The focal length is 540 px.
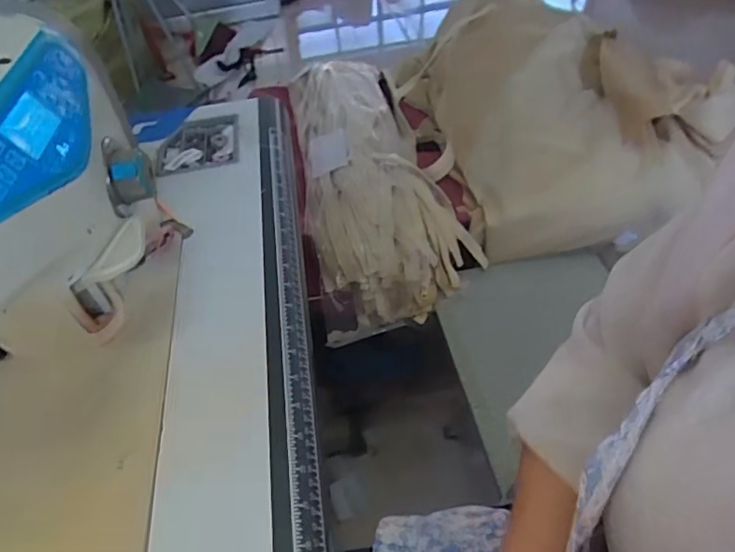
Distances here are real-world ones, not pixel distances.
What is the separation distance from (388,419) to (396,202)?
1.796ft

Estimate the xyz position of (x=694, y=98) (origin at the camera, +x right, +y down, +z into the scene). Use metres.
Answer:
(0.458, -0.248, 0.762)

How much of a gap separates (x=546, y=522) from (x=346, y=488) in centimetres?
85.9

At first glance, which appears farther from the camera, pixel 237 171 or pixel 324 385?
pixel 324 385

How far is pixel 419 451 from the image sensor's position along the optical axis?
3.895 ft

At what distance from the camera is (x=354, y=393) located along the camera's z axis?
1.14 metres

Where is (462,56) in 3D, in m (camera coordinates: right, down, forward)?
(0.178, -0.412, 1.023)

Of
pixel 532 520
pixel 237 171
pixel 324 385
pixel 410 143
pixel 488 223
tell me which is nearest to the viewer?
pixel 532 520

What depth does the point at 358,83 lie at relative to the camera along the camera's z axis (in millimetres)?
1084

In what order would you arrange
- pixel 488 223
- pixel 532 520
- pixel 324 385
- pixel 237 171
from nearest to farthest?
pixel 532 520 → pixel 237 171 → pixel 488 223 → pixel 324 385

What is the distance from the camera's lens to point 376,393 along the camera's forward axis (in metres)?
1.17

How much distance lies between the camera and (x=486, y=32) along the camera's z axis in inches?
40.24

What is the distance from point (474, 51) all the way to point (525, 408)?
0.82 meters

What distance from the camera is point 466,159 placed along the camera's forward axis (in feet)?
2.95

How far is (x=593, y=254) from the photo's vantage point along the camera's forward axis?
874 millimetres

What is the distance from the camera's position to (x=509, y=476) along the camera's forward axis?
0.62 metres

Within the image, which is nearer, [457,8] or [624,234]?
[624,234]

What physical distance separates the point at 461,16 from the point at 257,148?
62.4 cm

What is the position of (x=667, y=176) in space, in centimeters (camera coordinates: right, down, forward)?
(45.5, -15.1, 82.7)

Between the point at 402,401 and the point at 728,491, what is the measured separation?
0.99m

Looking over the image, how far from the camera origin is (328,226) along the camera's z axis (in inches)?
30.64

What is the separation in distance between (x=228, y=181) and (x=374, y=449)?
739 millimetres

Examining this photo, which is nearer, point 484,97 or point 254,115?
point 254,115
